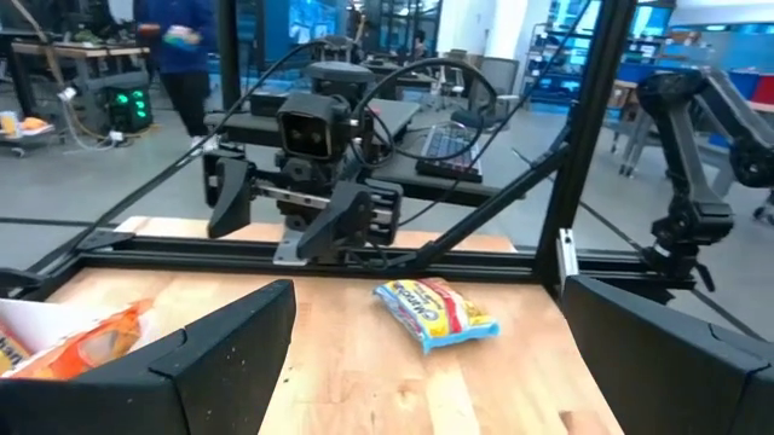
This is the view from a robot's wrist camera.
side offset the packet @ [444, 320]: 56 mm to the right
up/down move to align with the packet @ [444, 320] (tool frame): 225 mm down
